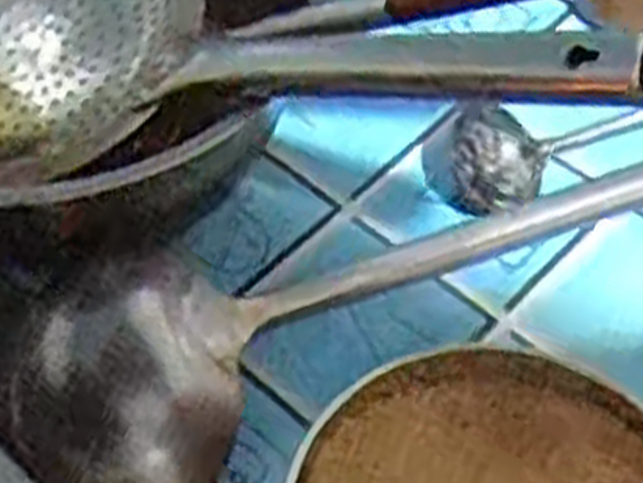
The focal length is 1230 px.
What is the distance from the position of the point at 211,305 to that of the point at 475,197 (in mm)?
158

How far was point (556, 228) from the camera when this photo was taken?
582 millimetres

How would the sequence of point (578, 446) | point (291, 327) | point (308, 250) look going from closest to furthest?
point (578, 446), point (291, 327), point (308, 250)

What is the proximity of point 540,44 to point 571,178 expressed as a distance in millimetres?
248

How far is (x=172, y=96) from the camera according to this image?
0.55m

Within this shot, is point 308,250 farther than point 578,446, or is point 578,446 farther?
point 308,250

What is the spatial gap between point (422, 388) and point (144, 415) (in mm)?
116

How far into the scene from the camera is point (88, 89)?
2.004 feet

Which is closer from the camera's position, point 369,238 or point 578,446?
point 578,446

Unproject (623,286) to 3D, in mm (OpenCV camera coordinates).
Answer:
(153, 23, 625)

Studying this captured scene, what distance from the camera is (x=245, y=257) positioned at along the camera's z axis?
608 millimetres

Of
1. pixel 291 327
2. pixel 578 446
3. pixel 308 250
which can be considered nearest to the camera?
pixel 578 446

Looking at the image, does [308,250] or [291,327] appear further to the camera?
[308,250]

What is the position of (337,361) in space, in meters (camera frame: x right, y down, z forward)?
(0.007, 0.055, 0.561)

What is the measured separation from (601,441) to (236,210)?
0.23 meters

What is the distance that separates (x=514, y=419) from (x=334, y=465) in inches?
2.87

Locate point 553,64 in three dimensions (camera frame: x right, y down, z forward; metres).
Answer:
(0.074, -0.056, 0.391)

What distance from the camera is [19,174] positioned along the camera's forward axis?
58.1 cm

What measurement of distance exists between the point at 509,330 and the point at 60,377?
20.6 cm

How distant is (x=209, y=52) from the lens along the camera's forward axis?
0.55 meters

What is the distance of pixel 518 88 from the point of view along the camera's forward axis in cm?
40.7

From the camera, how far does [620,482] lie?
0.46 meters

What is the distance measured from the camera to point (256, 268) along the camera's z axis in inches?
23.98
